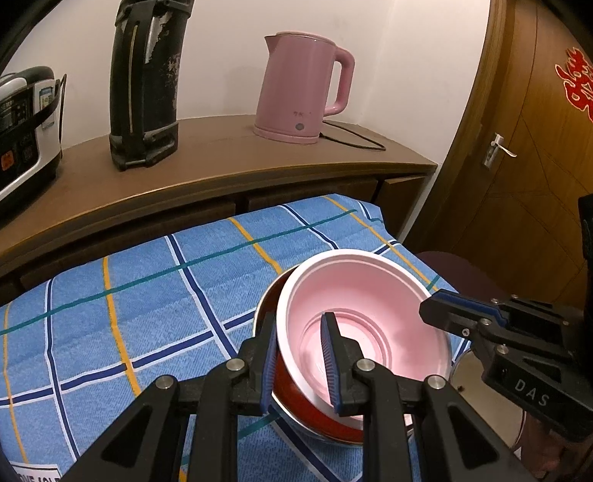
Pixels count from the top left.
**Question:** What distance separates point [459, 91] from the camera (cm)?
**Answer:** 52.0

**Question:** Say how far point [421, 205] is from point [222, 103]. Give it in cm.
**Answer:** 75.0

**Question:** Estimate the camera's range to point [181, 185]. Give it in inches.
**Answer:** 9.5

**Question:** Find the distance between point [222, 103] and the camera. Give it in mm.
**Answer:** 559

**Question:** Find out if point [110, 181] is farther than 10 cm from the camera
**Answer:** yes

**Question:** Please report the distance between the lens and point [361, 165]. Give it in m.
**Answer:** 0.435

